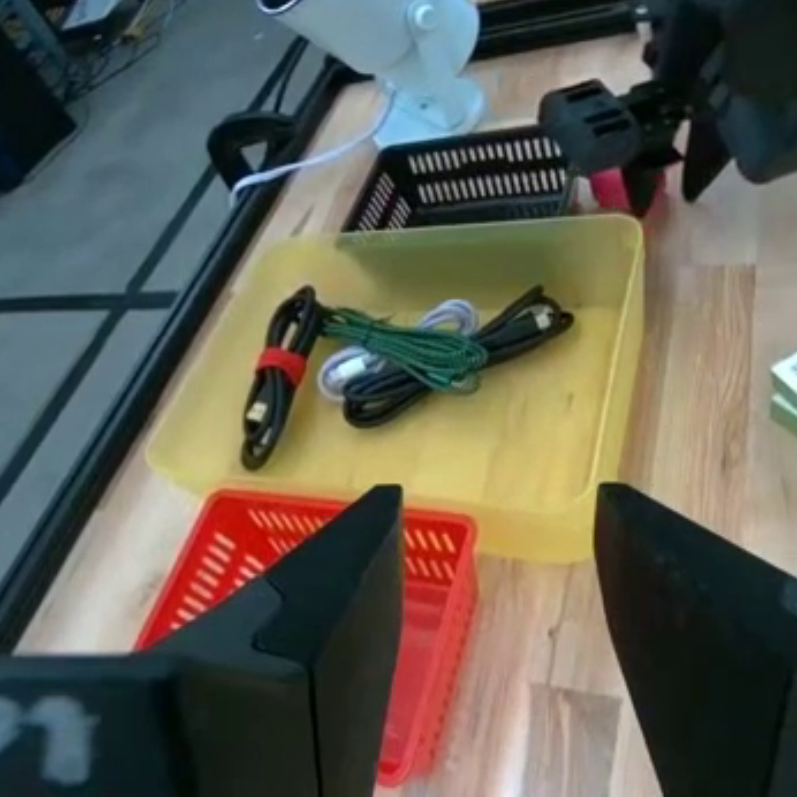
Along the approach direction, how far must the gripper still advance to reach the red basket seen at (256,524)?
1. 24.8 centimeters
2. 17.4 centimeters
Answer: 1.
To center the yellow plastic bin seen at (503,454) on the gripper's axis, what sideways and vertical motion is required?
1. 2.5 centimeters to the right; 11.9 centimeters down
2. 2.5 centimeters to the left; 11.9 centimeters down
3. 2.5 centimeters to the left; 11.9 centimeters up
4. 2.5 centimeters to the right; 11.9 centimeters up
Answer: 1.
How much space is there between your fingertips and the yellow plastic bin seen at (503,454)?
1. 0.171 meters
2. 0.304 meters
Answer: 2.
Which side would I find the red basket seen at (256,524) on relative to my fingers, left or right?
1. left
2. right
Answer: 1.
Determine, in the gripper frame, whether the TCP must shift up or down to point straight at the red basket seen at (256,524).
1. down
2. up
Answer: 1.
